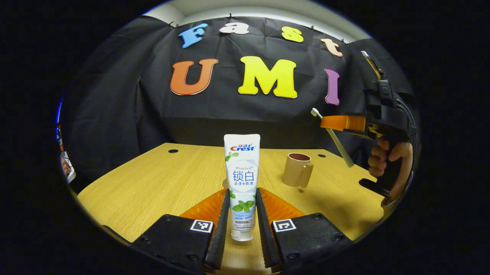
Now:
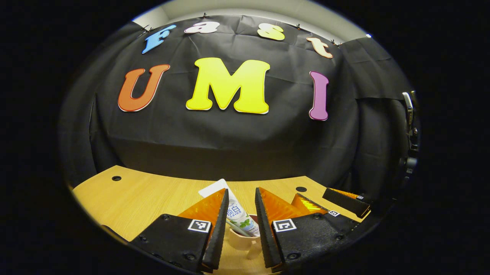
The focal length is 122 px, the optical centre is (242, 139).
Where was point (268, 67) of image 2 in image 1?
[295, 65]
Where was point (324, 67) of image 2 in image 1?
[336, 64]
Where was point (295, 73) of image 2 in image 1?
[314, 70]
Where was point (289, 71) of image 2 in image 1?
[309, 68]
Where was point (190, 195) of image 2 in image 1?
hidden
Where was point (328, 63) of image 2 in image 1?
[339, 61]
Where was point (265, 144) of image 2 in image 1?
[295, 120]
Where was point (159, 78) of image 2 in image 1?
[211, 69]
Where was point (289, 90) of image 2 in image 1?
[311, 82]
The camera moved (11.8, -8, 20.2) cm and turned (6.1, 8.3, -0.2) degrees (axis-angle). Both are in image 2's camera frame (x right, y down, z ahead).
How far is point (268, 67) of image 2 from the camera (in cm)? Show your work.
Match in image 1: (295, 65)
Lens distortion: too large to triangulate
Estimated depth: about 49.5 cm
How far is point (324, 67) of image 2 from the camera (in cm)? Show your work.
Match in image 1: (336, 64)
Lens distortion: too large to triangulate
Estimated depth: about 49.2 cm
